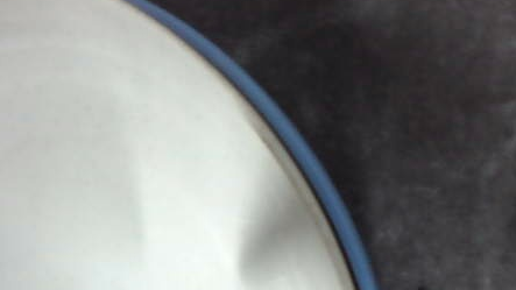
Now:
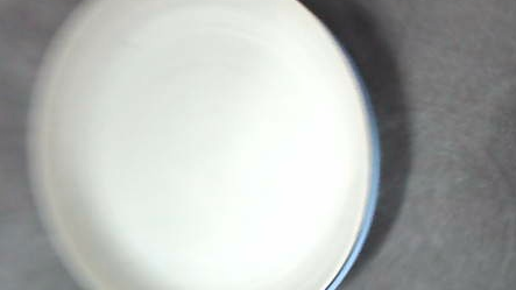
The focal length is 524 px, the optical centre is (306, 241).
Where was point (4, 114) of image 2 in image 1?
out of view
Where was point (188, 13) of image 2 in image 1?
out of view
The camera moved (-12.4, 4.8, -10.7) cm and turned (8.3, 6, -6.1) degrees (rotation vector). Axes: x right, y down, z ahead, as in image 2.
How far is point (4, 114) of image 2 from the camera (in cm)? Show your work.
Match in image 1: out of view, so can't triangulate
Depth by eye: about 38.7 cm
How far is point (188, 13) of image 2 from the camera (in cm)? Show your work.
Match in image 1: out of view, so can't triangulate
Depth by eye: about 29.6 cm
